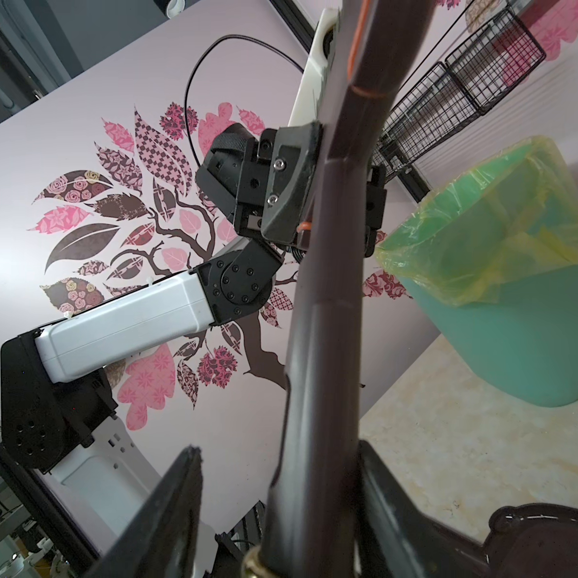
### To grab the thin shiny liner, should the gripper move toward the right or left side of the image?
right

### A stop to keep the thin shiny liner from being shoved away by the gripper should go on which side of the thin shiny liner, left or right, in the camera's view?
right

